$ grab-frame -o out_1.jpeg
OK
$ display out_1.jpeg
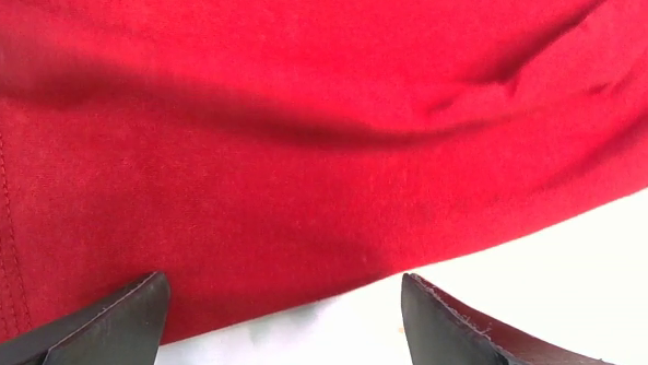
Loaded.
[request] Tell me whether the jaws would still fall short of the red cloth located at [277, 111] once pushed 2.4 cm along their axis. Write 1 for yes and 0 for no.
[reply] 1
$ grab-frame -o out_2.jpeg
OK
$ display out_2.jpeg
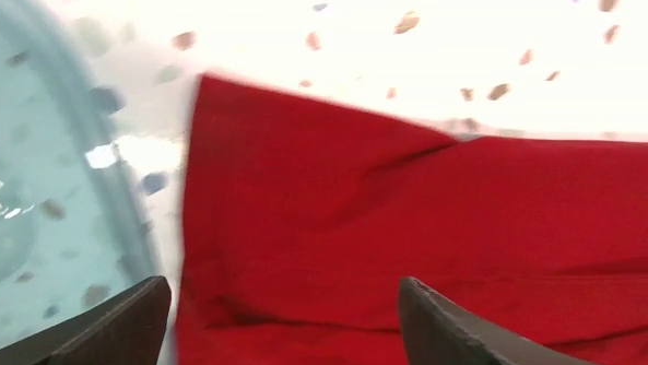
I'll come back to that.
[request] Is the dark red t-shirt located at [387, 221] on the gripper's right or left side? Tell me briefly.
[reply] That's right.
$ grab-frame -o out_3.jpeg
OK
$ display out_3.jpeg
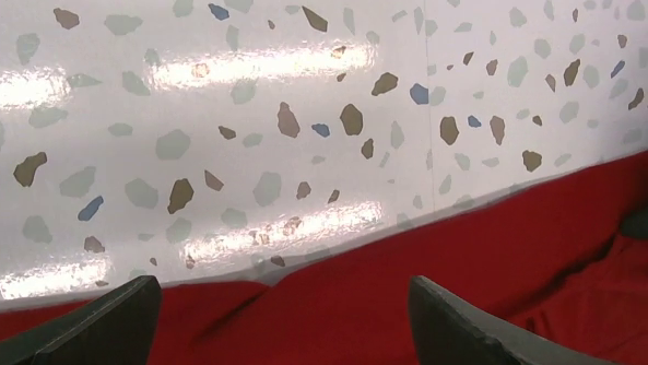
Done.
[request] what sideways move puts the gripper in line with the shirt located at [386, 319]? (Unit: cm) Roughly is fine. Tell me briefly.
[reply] Close to 6 cm to the right.
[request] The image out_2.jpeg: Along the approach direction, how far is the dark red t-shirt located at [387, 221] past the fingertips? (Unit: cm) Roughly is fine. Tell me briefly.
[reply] 9 cm.
